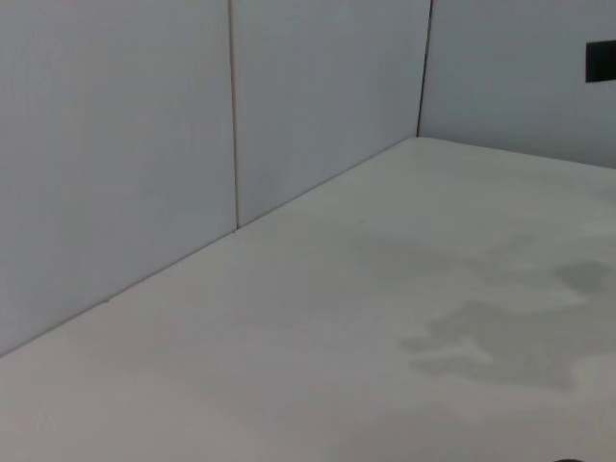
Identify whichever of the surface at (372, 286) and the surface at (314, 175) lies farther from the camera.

The surface at (314, 175) is the more distant one.

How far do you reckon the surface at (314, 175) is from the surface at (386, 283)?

I get 20.2 cm.

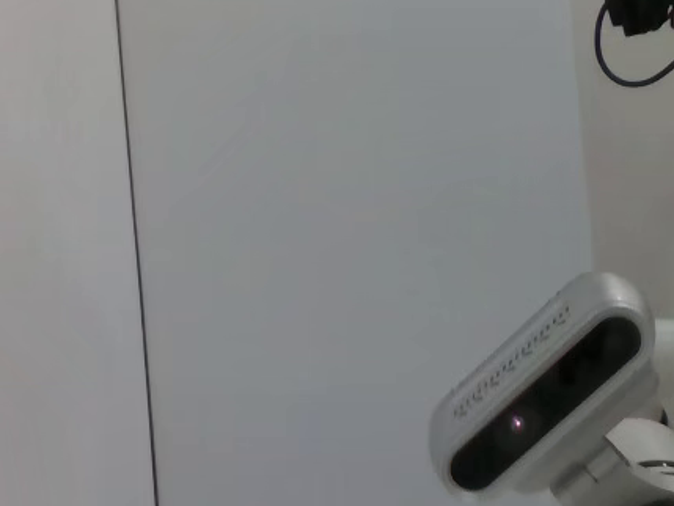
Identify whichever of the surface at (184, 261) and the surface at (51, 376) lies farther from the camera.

The surface at (184, 261) is the more distant one.

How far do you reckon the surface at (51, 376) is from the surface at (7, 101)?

I get 19.1 cm.

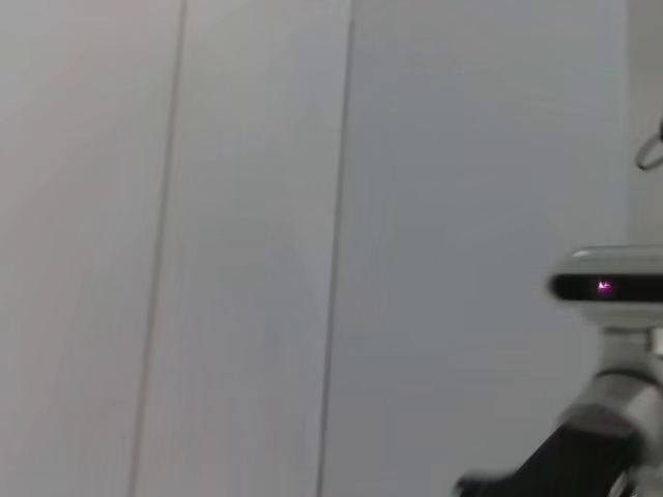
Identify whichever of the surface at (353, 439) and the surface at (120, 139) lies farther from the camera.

The surface at (353, 439) is the more distant one.

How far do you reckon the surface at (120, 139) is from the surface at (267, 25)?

I get 26.9 cm.

